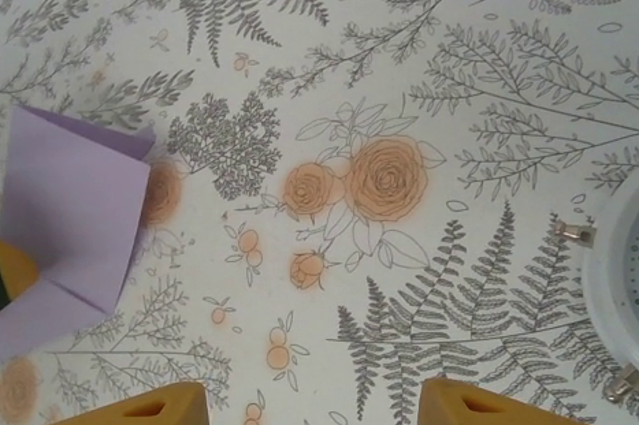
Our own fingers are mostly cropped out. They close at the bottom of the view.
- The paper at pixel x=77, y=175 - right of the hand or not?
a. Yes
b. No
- b
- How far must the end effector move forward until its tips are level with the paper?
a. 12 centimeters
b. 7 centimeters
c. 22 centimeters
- c
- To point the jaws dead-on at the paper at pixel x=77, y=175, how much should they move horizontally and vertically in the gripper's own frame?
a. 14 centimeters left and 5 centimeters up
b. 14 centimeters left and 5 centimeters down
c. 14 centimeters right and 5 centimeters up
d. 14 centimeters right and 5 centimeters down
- b
